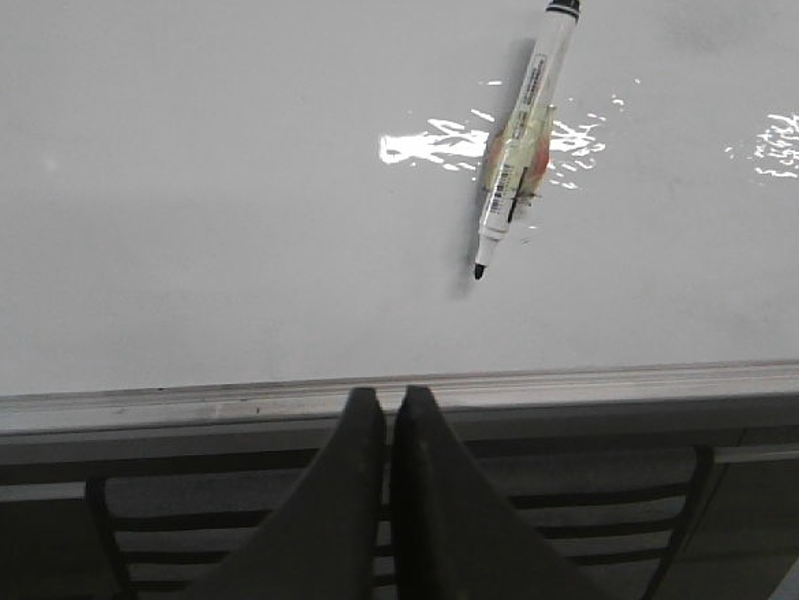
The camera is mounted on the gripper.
Along the direction of approach, how far does the marker at pixel (516, 166) lie ahead of the tips (cm)? No need to be exact. Return JSON.
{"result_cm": 21}
How far ahead of the fingertips, along the gripper's axis, is the whiteboard at pixel (219, 145) (cm)? No need to be exact. Return JSON.
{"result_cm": 23}
Do I correct left or right to get aligned with the marker at pixel (516, 166)? Return JSON.
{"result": "right"}
left or right to line up w/ the whiteboard at pixel (219, 145)? Return JSON.
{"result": "left"}
